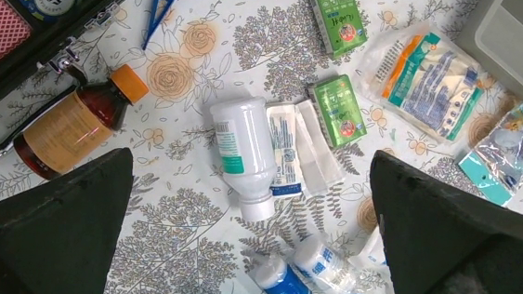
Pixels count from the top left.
nearer to lens (the orange cap at [124, 77] / the green packet at [332, 95]) ... orange cap
the green packet at [332, 95] width estimate (centimeters) ... 3.8
length (the green packet at [332, 95]) (centimeters) ... 5.9
